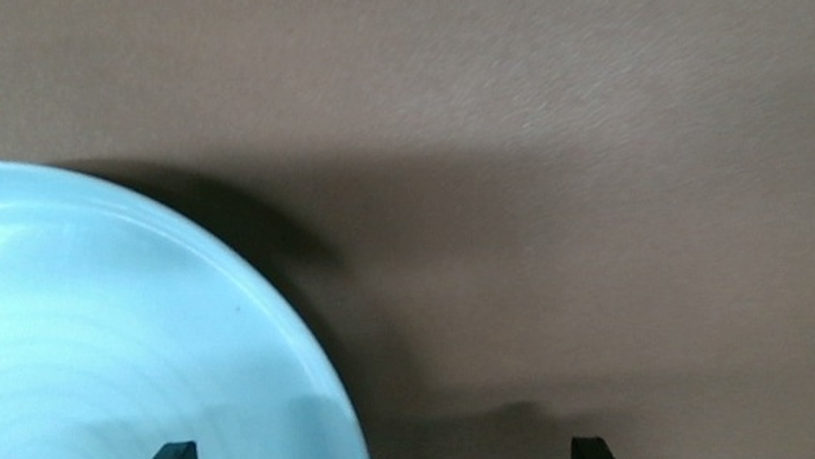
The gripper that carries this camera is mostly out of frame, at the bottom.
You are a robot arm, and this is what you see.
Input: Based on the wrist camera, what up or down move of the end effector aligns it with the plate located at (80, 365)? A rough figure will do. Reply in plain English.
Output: You need 2 centimeters up.
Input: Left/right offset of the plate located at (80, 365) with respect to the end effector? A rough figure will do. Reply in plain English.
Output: That's 8 centimeters to the left.
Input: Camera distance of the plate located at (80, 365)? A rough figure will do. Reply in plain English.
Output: Somewhere near 17 centimeters.
